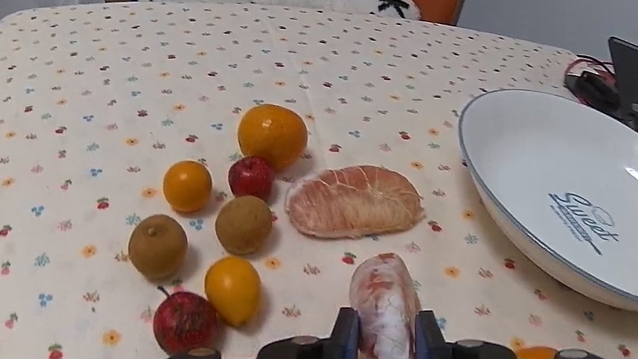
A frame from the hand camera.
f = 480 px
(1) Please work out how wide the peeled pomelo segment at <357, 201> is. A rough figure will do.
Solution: 4 cm
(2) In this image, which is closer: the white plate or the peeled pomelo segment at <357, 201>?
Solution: the peeled pomelo segment
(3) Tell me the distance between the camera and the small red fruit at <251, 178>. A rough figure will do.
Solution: 23 cm
